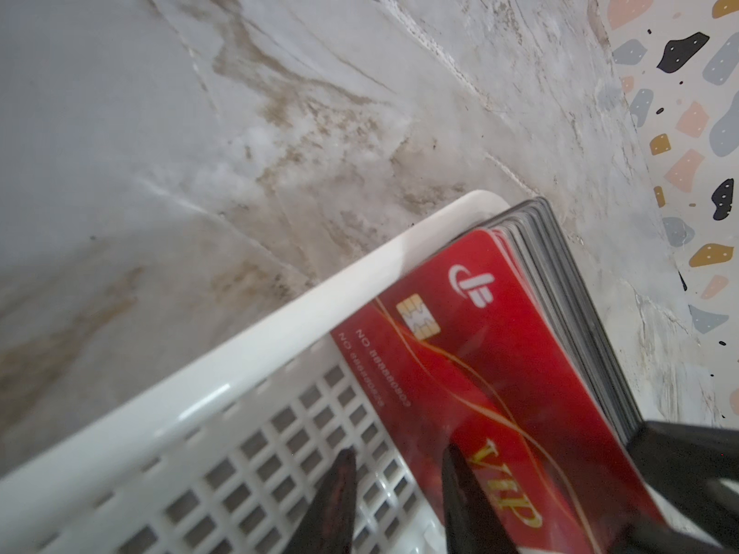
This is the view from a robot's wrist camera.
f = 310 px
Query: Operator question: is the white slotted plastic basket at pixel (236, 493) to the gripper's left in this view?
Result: Yep.
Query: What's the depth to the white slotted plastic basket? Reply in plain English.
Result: About 0.078 m from the camera.
